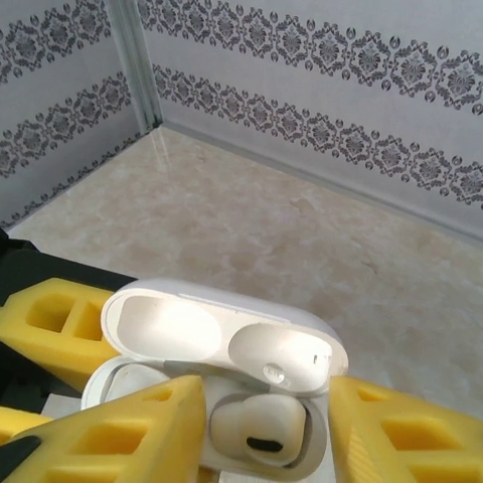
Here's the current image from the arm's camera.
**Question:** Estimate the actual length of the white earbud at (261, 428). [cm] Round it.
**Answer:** 2 centimetres, roughly.

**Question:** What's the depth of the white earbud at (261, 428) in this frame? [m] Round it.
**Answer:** Roughly 0.09 metres.

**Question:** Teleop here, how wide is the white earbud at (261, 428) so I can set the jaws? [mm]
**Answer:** Looks like 14 millimetres.

